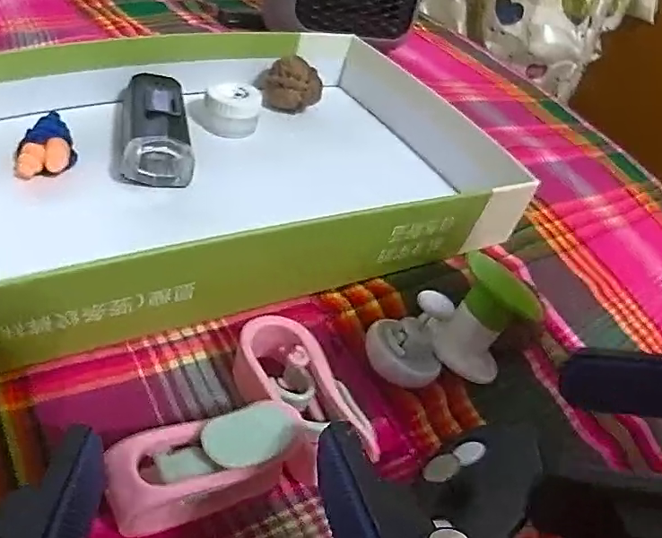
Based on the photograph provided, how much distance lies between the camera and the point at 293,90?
0.878ft

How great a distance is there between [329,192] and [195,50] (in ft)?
0.327

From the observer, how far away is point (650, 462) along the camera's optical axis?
184mm

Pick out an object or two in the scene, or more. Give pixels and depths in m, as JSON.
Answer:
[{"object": "white jar", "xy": [232, 108], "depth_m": 0.239}, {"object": "pink case", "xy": [204, 488], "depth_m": 0.113}, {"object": "green box", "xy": [172, 306], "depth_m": 0.153}, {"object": "walnut", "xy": [289, 80], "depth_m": 0.264}, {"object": "flashlight", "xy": [154, 129], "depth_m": 0.202}]

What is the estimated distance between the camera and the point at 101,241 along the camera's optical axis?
0.181 m

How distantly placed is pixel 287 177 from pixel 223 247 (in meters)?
0.099

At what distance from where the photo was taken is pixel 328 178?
247 mm

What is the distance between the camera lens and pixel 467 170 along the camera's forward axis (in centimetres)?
26.2

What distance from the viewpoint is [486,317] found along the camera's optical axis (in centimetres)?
17.3

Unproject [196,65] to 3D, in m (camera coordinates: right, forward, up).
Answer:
(-0.064, 0.259, 0.103)

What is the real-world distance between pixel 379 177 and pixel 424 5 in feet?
2.132

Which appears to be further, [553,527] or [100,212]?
[100,212]

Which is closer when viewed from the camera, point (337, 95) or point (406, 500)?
point (406, 500)

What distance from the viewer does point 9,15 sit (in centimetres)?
31.5

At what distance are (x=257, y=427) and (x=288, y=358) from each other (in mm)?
31

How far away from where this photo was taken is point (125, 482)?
4.28 inches

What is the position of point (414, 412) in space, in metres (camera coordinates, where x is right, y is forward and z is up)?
(0.027, 0.169, -0.044)

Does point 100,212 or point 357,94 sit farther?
point 357,94
